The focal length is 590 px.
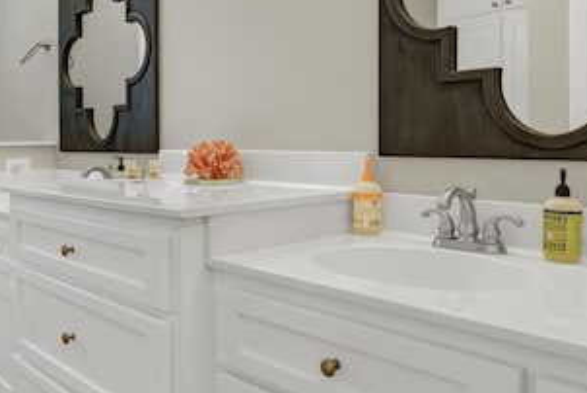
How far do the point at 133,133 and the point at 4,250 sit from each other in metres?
0.67

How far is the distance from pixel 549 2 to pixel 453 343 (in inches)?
31.6

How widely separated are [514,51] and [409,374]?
2.56ft

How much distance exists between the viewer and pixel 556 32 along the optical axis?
50.1 inches

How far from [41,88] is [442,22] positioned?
2.28 meters

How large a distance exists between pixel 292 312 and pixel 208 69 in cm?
119

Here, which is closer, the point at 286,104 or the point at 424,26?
the point at 424,26

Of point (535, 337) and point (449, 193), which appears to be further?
point (449, 193)

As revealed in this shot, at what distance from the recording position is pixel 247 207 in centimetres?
125

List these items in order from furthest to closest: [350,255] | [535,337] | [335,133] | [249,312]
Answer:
[335,133]
[350,255]
[249,312]
[535,337]

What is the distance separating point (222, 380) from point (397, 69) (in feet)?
2.78

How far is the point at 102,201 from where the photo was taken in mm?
1322

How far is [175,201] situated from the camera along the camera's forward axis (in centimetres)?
127

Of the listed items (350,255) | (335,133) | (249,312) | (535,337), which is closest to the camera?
(535,337)

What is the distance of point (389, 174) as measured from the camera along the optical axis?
5.08 ft

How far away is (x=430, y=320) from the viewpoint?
88 cm

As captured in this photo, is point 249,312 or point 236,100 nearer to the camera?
point 249,312

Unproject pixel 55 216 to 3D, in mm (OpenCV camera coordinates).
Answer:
(-632, 53, 1519)

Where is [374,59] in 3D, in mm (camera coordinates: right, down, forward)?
(207, -360, 1549)

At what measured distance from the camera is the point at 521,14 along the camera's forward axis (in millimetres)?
1314

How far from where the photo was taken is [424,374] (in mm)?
898

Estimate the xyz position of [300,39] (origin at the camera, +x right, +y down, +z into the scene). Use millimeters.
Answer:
(16, -461, 1715)

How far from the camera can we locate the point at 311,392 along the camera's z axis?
1.04 meters
